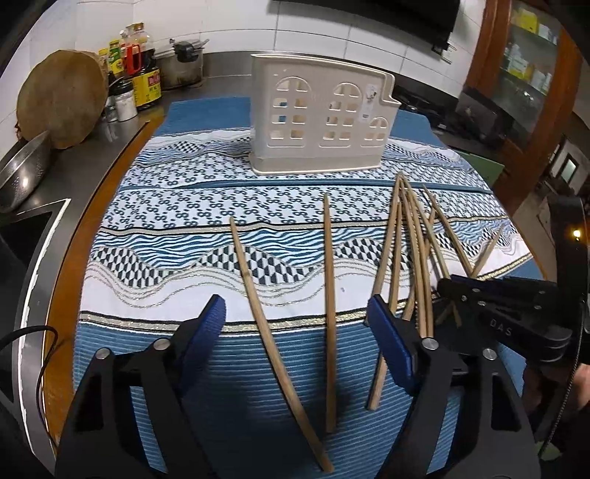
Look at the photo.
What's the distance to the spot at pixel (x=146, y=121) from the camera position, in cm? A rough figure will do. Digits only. 43
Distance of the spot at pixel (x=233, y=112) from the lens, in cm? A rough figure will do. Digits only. 40
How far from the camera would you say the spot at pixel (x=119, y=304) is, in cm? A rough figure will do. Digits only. 15
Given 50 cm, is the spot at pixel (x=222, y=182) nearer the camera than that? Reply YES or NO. YES
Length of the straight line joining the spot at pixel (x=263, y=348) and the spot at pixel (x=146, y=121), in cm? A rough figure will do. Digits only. 59
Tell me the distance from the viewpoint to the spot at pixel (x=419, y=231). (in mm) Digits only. 231
